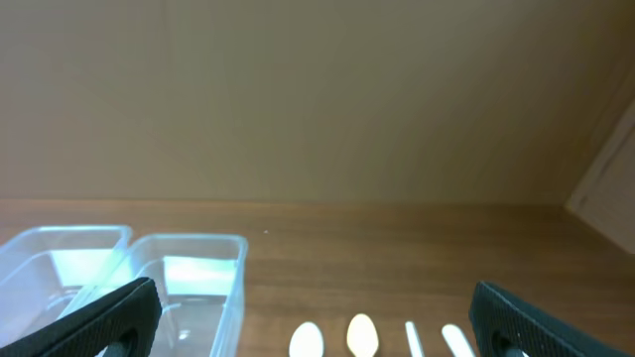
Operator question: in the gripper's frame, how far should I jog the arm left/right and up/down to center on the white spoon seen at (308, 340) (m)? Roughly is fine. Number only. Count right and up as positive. [-0.01, -0.25]
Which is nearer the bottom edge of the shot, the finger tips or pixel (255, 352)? pixel (255, 352)
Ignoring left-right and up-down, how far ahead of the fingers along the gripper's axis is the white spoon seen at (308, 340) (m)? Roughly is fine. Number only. 0.18
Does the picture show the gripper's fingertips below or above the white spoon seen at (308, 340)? above
